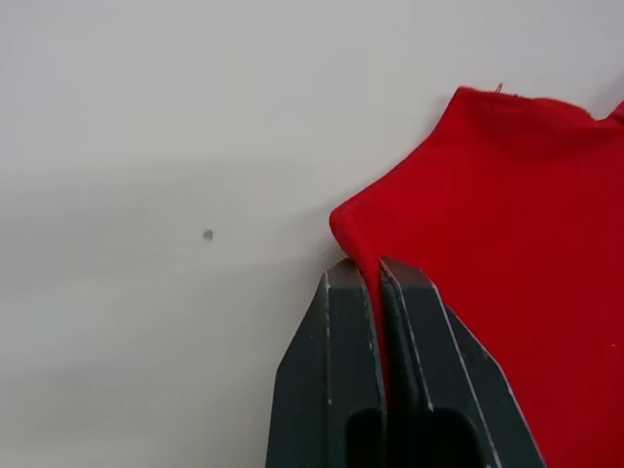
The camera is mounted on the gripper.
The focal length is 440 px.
(1) Depth difference? the point at (x=434, y=169) vs. the point at (x=375, y=347). In centimetres, please. Round it. Leave out the unit.
Solution: 6
(2) Depth difference? the point at (x=584, y=108) vs. the point at (x=379, y=209). In centimetres, please. Round it. Leave out the unit.
Solution: 2
(3) Quick one: depth of the point at (x=197, y=211) (centimetres)? Round it. Leave out the unit.
Solution: 12
(4) How much distance lies between the point at (x=584, y=108) and the point at (x=197, y=211), point to point (centimetres)? Round it. Leave out the unit.
Solution: 12
(5) How far is the point at (x=434, y=169) from the point at (x=617, y=109) (centimetres)? Round it. Leave out the unit.
Solution: 7
